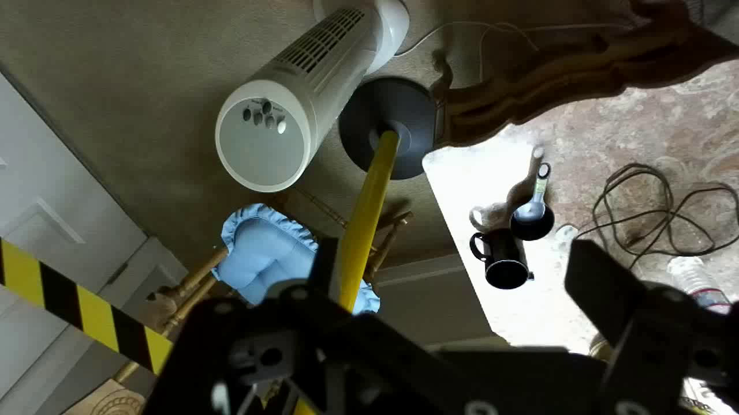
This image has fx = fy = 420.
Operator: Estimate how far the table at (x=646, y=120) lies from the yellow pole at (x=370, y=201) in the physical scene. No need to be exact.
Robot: 0.57 m
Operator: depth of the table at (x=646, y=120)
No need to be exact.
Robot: 0.69 m
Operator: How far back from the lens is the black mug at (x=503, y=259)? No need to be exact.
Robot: 0.80 m
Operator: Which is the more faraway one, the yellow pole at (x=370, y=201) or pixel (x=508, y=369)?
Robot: the yellow pole at (x=370, y=201)
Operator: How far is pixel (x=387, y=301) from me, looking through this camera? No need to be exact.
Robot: 1.64 m
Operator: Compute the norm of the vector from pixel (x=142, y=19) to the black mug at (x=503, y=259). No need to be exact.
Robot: 1.27 m
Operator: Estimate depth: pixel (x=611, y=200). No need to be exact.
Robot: 0.79 m
